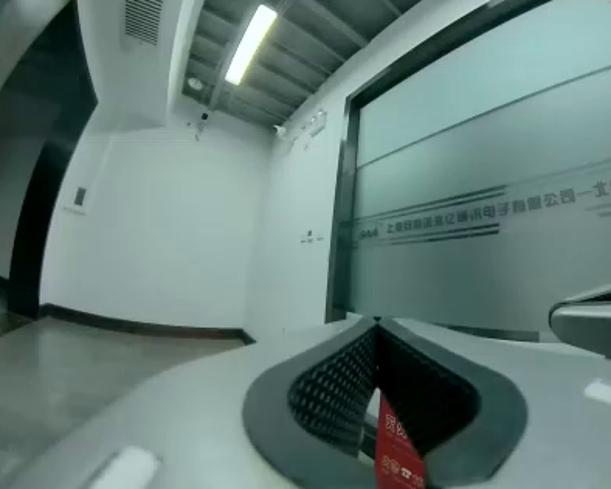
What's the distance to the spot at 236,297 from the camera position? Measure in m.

roughly 3.443m

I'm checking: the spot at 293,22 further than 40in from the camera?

yes

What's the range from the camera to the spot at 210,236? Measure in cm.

roughly 331.5cm

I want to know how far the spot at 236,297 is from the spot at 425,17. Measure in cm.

roughly 385.7cm

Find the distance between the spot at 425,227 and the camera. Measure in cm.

roughly 111.1cm

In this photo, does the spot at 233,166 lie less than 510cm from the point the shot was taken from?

yes

